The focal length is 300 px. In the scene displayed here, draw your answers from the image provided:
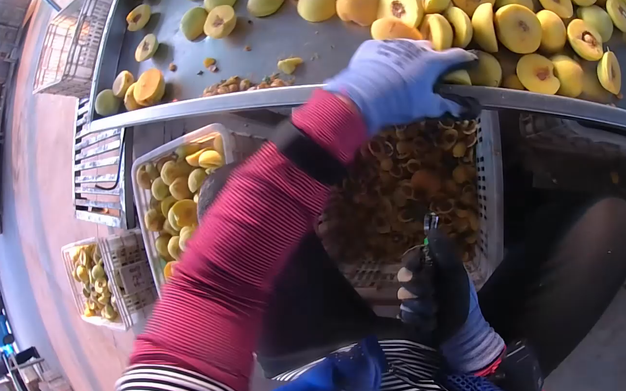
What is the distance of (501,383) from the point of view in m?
0.216

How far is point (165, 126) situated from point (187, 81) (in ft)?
2.137

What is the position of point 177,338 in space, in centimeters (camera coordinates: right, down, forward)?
(-9.8, 10.1, 17.8)

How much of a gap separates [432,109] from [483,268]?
39.7 cm

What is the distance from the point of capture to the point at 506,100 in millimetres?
247

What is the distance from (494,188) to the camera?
42.2 centimetres

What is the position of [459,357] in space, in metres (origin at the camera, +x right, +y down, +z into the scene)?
(0.156, 0.178, 0.260)

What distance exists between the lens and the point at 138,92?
439 millimetres

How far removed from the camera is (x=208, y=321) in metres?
0.197

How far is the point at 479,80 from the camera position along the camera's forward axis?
274 millimetres

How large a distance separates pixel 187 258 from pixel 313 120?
150mm

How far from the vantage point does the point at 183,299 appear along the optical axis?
0.661ft

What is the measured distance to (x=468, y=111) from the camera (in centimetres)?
25.1

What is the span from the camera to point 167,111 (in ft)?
1.336

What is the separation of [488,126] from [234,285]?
0.445 meters

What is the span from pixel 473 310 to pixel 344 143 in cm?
22.0

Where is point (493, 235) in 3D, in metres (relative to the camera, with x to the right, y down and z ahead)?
(0.302, 0.068, 0.432)
